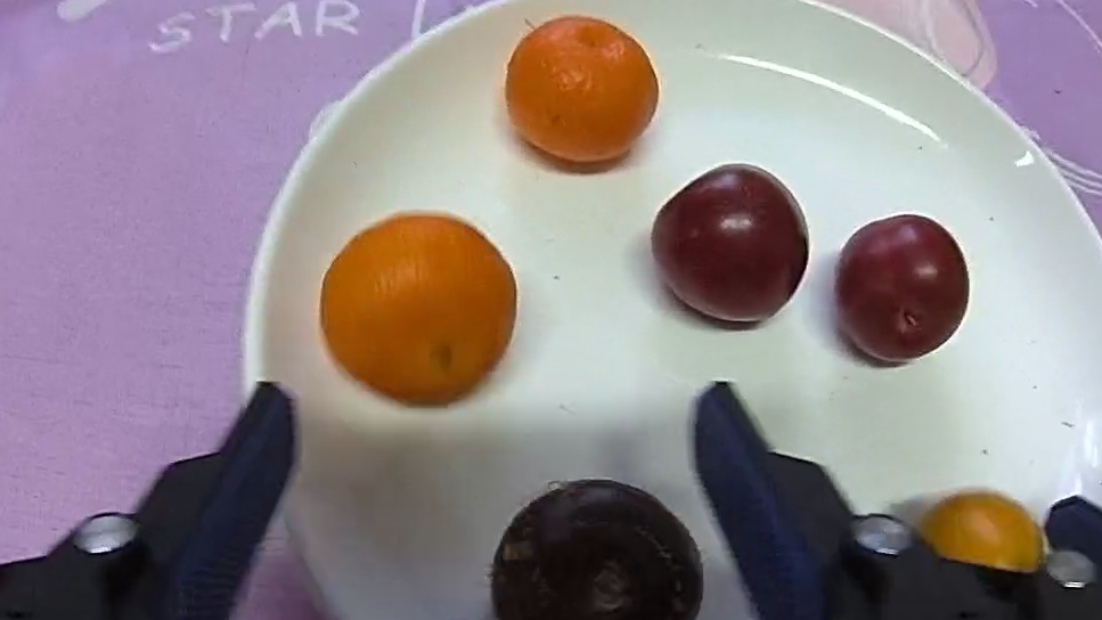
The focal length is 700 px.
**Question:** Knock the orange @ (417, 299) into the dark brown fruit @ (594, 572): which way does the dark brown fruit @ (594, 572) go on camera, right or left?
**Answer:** right

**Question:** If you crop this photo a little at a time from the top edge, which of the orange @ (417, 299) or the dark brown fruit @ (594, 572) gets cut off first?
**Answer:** the orange

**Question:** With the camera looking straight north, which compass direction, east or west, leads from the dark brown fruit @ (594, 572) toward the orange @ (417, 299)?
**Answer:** west

